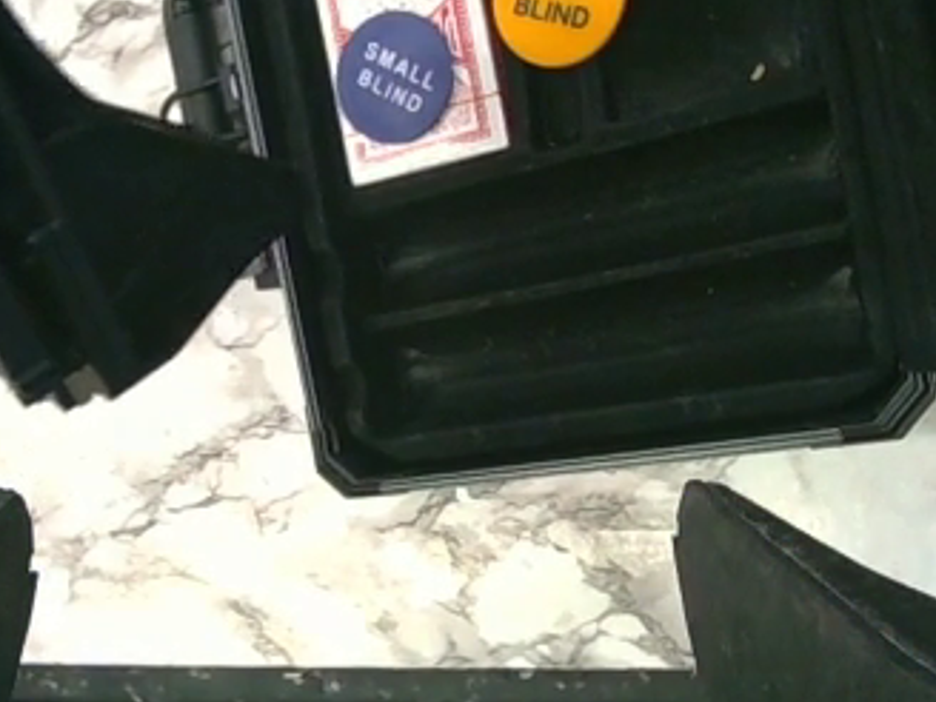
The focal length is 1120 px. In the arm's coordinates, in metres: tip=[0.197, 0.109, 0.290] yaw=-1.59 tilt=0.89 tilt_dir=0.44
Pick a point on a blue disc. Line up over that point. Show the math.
Blue disc: at (398, 75)
Going straight down, the gripper lands at: (755, 354)
Offset right in the picture ≈ -0.125 m
Offset up in the picture ≈ 0.101 m
Picture right, in the arm's axes = (cos(yaw), sin(yaw)) = (cos(-1.59), sin(-1.59)) = (-0.019, -1.000)
Picture up, in the arm's axes = (-sin(yaw), cos(yaw)) = (1.000, -0.019)
Move = offset right · picture right + offset up · picture up = -0.125 · (-0.019, -1.000) + 0.101 · (1.000, -0.019) = (0.103, 0.123) m
New position = tip + move = (0.197, 0.109) + (0.103, 0.123) = (0.300, 0.232) m
Length of the move = √(0.103² + 0.123²) = 0.160 m
Already lined up (within 0.02 m)? 0.160 ≥ 0.02, so no
